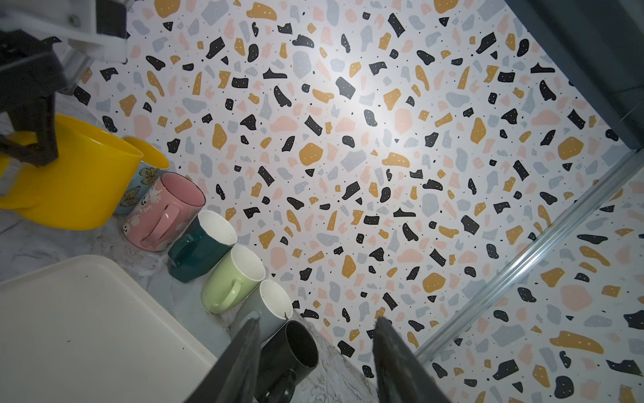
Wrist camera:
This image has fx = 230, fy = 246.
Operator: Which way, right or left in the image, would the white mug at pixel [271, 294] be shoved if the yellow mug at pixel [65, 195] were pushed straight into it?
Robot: Right
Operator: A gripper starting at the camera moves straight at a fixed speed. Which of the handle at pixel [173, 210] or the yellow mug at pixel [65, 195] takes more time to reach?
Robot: The handle
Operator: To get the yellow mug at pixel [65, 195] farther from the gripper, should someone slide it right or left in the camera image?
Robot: Left
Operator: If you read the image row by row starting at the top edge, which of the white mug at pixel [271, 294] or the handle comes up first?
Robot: The handle
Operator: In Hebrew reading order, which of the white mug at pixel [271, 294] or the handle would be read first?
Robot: The white mug
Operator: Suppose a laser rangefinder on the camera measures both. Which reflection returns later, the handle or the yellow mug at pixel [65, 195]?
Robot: The handle
